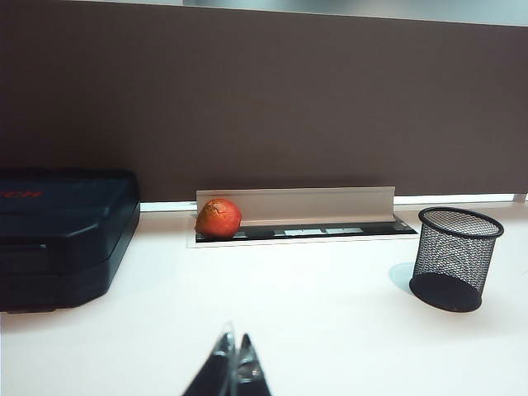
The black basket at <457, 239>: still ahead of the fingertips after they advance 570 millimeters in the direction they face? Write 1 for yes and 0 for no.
0
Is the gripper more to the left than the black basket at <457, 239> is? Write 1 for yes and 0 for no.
1
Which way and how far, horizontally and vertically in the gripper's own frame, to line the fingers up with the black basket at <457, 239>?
right by 209 millimeters, down by 158 millimeters
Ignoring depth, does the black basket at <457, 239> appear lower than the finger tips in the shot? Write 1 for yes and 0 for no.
0
